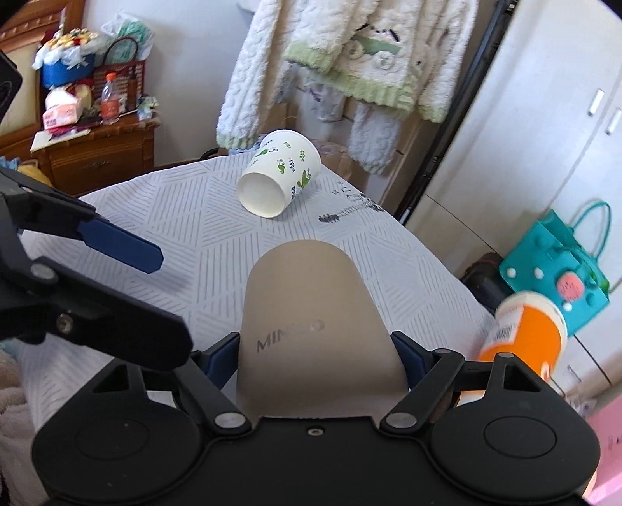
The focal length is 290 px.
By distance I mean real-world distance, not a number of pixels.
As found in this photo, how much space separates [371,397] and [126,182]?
0.995 feet

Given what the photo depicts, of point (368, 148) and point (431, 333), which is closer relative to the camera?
point (431, 333)

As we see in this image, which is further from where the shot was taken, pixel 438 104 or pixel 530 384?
pixel 438 104

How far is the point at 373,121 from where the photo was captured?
2.826ft

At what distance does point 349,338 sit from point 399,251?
227mm

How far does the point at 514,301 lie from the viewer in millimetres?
223

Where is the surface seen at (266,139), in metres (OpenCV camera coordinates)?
(-0.051, -0.142, 0.286)

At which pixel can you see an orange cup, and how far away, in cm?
(525, 330), 18.8 cm

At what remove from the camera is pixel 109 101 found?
62.2 centimetres

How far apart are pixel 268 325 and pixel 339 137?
127.1cm

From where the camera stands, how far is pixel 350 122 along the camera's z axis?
3.694 feet

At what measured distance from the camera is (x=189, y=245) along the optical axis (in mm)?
232

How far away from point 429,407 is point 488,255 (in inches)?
34.07

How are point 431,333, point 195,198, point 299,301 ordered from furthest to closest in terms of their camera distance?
1. point 195,198
2. point 431,333
3. point 299,301

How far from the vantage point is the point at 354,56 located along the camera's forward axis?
515 mm

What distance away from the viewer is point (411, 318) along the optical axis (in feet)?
0.82

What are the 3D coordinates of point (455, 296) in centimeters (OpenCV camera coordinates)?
(15.6, 2.7, 29.1)

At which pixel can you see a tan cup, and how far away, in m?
(311, 306), 0.106 m

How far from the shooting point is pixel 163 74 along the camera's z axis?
89.2 centimetres
